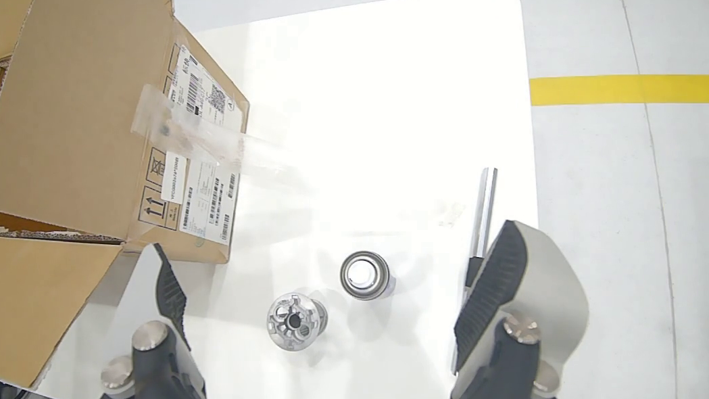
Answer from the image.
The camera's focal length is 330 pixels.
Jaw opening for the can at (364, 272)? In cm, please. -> approximately 4.2 centimeters
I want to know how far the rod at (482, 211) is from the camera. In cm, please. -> approximately 36.2 centimeters
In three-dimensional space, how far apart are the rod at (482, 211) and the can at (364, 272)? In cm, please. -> approximately 17.1 centimeters
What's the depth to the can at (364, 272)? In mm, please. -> approximately 278 millimeters
